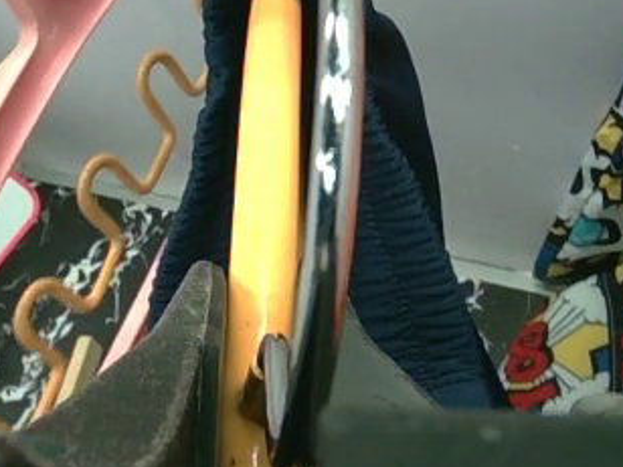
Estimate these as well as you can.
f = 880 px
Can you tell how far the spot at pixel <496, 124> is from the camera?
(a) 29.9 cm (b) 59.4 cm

b

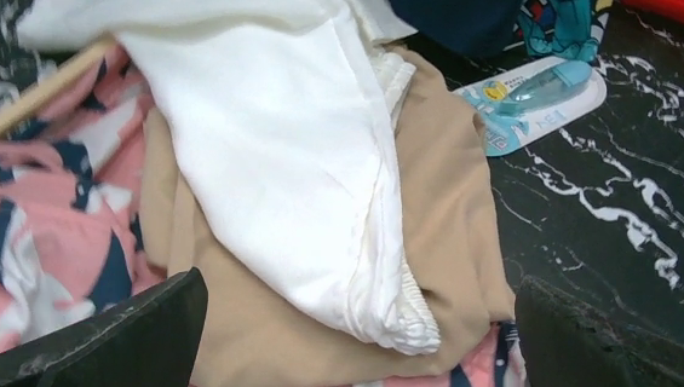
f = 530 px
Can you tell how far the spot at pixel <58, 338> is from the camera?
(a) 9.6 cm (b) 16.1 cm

a

